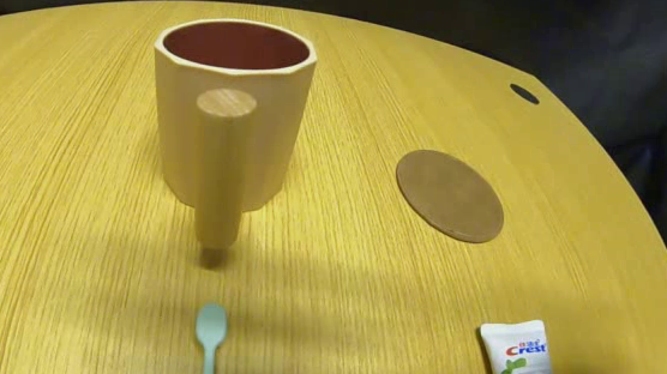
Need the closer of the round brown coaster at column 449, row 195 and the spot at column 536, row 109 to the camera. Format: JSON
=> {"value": "round brown coaster at column 449, row 195"}
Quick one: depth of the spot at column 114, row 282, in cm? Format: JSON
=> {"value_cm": 14.9}
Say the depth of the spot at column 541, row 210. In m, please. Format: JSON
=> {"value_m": 0.295}
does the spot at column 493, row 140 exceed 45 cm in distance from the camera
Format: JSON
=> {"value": false}
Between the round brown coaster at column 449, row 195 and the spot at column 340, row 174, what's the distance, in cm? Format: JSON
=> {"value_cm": 7.9}
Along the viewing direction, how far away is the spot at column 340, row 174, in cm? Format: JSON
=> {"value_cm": 24.5}
